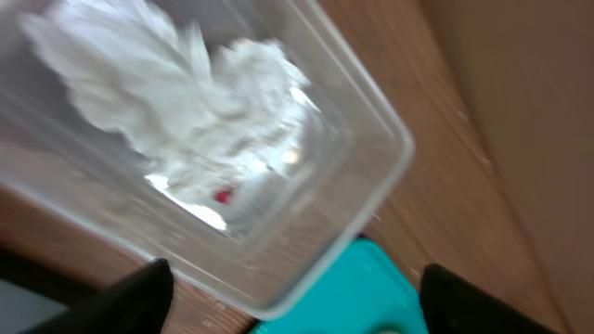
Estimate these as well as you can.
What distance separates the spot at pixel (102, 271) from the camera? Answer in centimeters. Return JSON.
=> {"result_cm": 27.3}
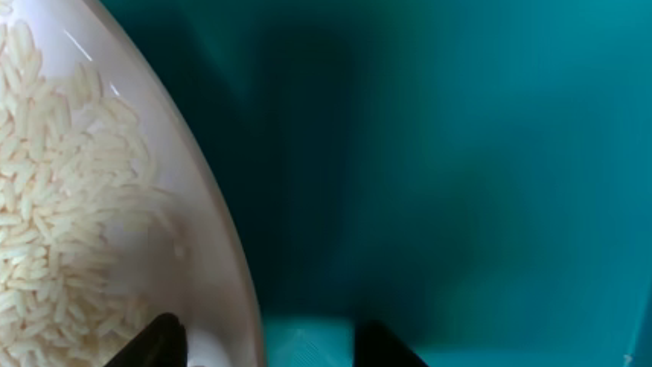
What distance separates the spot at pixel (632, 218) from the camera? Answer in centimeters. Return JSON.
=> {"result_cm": 9.6}
